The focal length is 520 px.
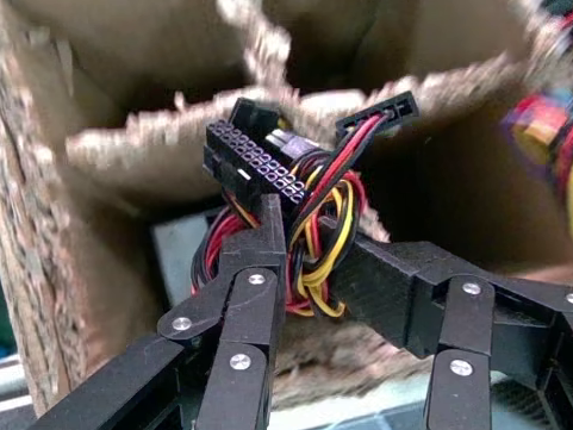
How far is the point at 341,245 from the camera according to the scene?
0.148 metres

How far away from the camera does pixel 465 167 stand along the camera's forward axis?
0.867 feet

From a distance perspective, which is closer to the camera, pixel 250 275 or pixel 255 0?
pixel 250 275

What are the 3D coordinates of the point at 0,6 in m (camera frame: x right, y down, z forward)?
(-0.122, -0.089, 0.212)

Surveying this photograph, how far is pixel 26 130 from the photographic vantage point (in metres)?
0.213

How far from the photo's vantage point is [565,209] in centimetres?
19.5

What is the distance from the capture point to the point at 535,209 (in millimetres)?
215

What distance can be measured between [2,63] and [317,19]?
16.5 centimetres

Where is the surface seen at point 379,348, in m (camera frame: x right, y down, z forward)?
(0.031, 0.045, 0.178)

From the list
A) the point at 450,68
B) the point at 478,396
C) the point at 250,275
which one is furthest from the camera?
the point at 450,68

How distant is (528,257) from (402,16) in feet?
0.445

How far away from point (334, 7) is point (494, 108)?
110 millimetres

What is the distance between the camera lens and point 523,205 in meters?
0.223

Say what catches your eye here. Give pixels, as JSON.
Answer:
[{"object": "cardboard box", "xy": [19, 275]}, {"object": "power supply", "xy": [180, 251]}]

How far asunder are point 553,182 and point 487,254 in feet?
0.250

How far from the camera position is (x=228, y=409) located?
0.080 metres

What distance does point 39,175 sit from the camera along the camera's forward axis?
0.213 m

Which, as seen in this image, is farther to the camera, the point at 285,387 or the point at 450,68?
the point at 450,68
